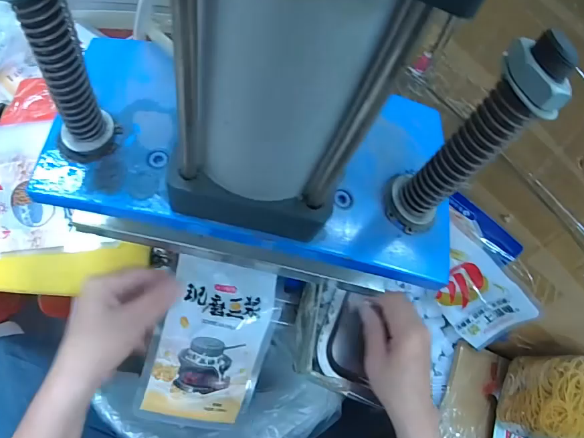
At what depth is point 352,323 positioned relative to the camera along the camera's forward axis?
0.43 meters

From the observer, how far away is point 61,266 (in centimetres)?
35.2

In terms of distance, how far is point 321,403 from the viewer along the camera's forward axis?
0.48m

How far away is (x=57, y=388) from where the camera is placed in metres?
0.25

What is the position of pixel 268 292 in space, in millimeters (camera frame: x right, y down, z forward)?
(-21, 67, 373)

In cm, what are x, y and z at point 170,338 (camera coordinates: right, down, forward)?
(-10.0, 10.0, 32.2)

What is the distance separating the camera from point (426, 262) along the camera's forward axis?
0.720ft

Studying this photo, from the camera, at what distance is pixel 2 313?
0.89 metres

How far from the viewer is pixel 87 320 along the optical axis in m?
0.28

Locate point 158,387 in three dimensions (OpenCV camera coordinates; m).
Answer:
(-0.108, 0.142, 0.313)

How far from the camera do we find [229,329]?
0.34 metres

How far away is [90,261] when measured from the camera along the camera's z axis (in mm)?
361
